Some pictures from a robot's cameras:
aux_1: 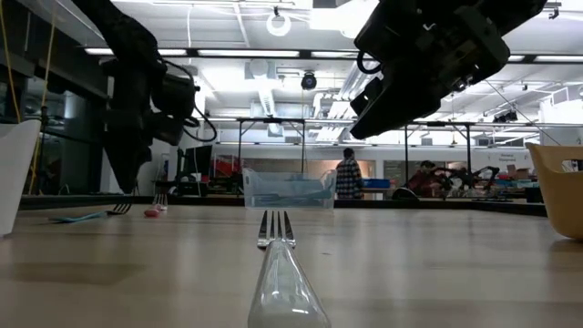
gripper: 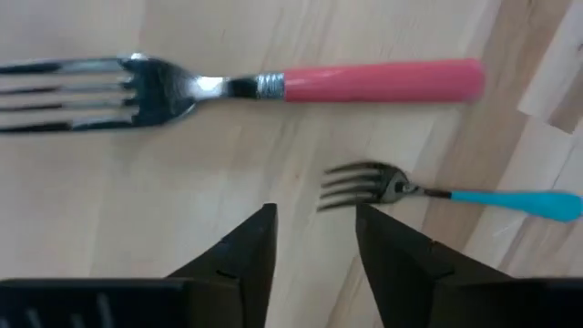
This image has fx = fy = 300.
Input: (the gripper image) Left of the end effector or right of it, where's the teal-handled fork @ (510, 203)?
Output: Right.
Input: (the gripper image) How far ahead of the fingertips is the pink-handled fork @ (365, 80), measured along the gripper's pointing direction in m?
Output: Approx. 0.031 m.
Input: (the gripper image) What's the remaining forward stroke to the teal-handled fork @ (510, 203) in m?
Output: Approx. 0.049 m.
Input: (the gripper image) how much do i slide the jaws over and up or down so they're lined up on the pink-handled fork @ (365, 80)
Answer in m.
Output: 0.019 m right, 0.047 m up.
